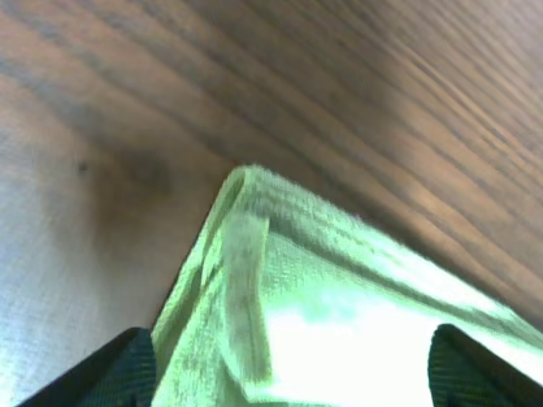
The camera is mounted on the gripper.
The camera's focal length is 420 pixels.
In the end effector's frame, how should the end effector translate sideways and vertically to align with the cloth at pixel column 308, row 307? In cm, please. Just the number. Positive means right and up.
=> (1.0, -3.3)
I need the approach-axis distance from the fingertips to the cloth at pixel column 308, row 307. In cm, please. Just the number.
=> 5.1
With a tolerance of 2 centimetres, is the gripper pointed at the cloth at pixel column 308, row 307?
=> no
